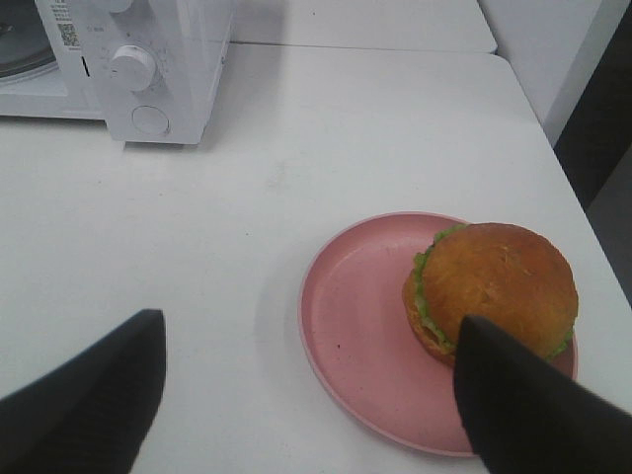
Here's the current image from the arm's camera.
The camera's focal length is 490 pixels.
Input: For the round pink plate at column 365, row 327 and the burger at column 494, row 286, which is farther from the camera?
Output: round pink plate
